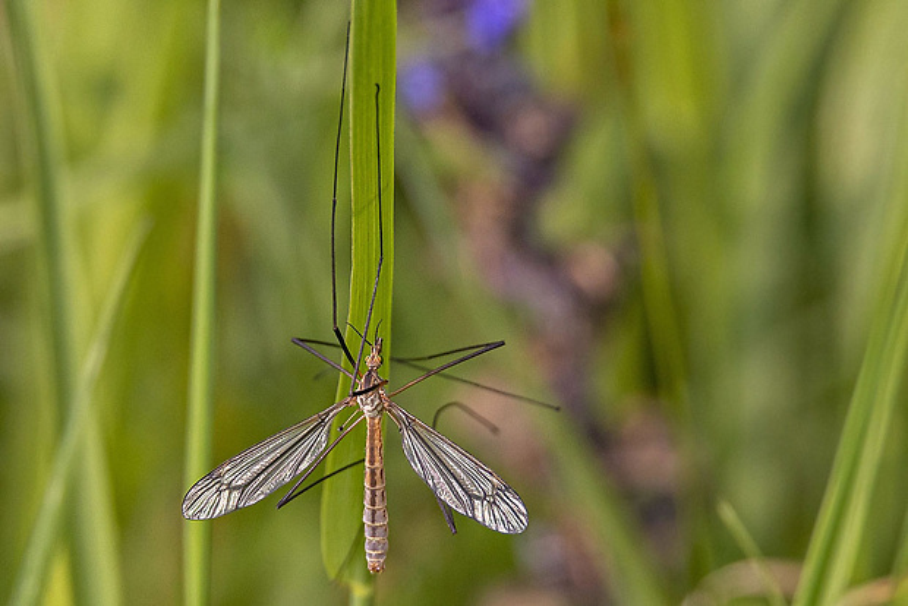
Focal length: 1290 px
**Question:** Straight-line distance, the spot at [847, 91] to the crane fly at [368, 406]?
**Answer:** Approximately 10.9 centimetres.

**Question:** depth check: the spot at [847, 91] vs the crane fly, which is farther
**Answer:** The spot at [847, 91].

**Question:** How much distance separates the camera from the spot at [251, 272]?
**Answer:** Approximately 21.0 centimetres.

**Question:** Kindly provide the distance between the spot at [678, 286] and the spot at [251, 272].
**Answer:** Approximately 6.9 centimetres.

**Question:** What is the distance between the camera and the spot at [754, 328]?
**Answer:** Approximately 19.5 centimetres.

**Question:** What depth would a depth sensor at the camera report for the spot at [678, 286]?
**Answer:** Approximately 20.5 centimetres.

